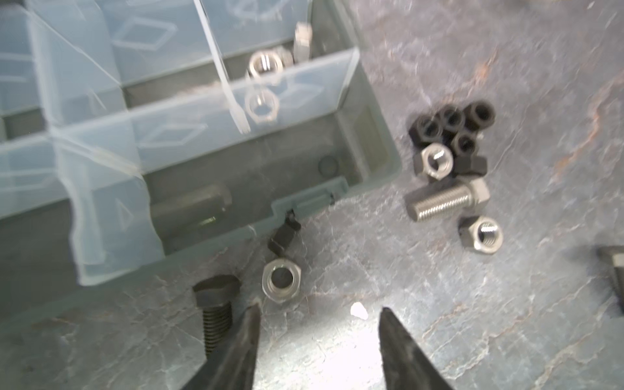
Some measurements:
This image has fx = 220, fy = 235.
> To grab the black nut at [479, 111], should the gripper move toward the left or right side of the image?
Right.
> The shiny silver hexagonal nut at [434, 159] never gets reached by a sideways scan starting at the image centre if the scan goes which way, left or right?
Left.
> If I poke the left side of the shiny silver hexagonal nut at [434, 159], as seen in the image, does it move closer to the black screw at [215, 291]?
No.
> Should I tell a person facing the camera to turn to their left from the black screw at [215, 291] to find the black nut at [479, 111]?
Yes.
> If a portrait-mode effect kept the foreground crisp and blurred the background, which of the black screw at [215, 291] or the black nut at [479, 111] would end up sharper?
The black screw.
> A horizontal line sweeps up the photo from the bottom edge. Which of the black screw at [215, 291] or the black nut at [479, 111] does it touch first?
The black screw.
